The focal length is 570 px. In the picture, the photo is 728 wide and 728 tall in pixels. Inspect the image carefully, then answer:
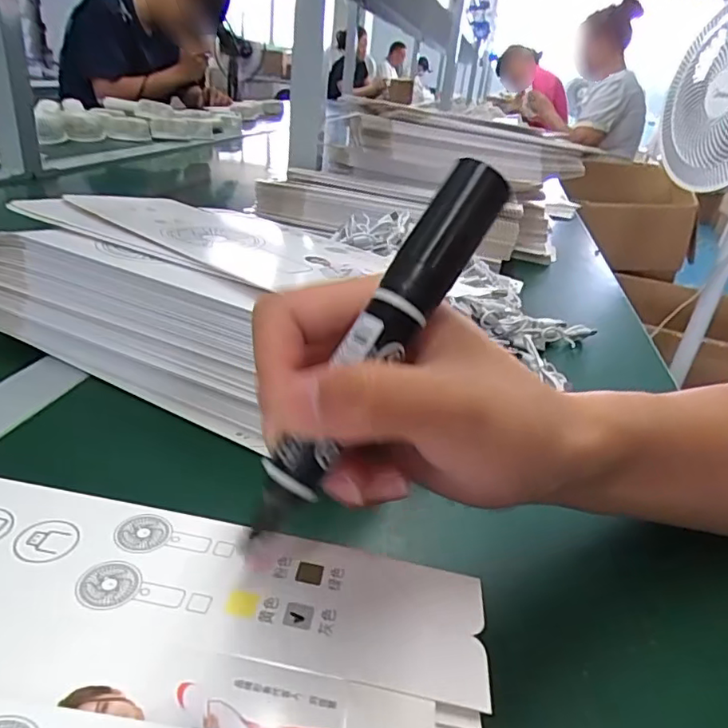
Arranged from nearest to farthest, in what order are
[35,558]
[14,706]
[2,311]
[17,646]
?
[14,706], [17,646], [35,558], [2,311]

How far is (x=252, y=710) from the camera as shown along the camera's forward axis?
136 millimetres

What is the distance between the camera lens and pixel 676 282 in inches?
70.81

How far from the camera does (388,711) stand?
0.470 feet

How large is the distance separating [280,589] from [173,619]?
0.030m

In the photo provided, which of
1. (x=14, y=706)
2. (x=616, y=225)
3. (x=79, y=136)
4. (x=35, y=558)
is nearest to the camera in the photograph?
(x=14, y=706)

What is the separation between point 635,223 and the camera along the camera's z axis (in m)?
1.742

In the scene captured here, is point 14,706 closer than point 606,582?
Yes

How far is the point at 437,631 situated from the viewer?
16.6 centimetres

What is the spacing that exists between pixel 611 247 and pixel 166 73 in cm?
142.1

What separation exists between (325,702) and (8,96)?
973 millimetres

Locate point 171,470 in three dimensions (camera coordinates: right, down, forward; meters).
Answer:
(-0.104, 0.058, 0.310)

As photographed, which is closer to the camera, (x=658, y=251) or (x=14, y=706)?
(x=14, y=706)

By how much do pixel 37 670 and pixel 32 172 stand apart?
87.6cm

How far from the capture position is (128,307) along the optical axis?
32.8 centimetres

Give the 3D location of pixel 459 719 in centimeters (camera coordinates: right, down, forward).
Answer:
(2.5, 9.2, 14.8)

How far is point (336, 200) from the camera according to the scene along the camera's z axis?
604mm

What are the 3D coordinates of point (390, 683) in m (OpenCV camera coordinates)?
(0.007, 0.083, 0.149)

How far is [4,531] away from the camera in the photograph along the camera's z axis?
6.73 inches

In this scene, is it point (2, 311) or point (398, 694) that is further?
point (2, 311)

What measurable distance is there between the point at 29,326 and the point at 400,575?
30.2 cm

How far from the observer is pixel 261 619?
0.159 m

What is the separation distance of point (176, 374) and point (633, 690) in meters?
0.264
